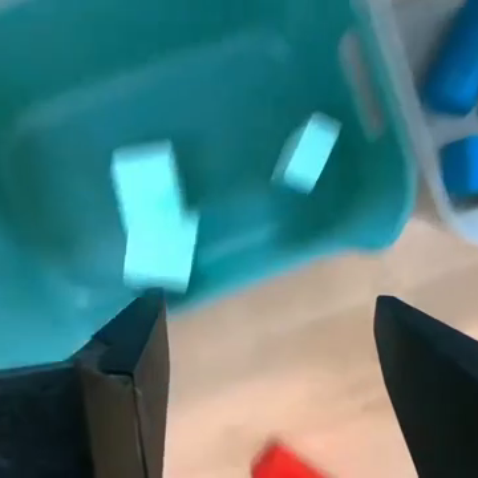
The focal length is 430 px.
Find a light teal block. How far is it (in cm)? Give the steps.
Position in the image: (159, 240)
Edges: (126, 246), (194, 253)
Apparent size = sqrt((194 - 126)**2 + (253 - 246)**2) = 68 px
Real size ~ 3.0 cm
Depth = focal length * real size / apparent size = 430 * 3.0 / 68 = 19.0 cm
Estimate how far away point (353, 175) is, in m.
0.237
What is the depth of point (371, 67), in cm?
18.6
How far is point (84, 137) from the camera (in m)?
0.242
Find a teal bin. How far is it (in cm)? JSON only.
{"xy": [15, 86], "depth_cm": 21.4}
